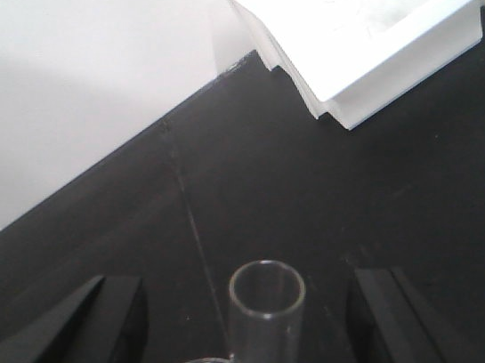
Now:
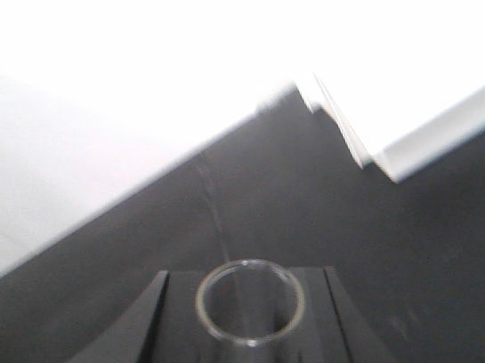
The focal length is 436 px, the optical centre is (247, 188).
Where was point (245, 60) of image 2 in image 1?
[200, 20]
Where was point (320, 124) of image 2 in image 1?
[278, 81]
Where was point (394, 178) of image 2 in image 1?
[347, 124]
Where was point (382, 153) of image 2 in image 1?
[332, 99]
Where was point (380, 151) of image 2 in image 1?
[331, 98]
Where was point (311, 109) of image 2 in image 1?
[269, 68]
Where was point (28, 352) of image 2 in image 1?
[0, 326]
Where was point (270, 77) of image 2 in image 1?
[227, 38]
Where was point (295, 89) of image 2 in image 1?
[252, 48]
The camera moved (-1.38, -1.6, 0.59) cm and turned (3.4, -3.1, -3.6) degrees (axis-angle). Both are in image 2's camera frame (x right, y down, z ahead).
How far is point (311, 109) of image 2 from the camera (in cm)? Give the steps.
In image 1: (269, 68)
Lens distortion: small
With the camera's turn undone = (269, 68) rotated by (-3.4, 3.1, 3.6) degrees = (299, 97)
Shift in x = 299 - 311 = -12 px
Pixels from centre = 299 - 247 = 52 px
Depth = (focal length · move right - pixels from centre · move ahead) / shift = (436 · (-1.38) - 52 · 0.59) / (-12) = (-601.68 - 30.68) / (-12) = -632.36 / (-12) = 52.7 cm
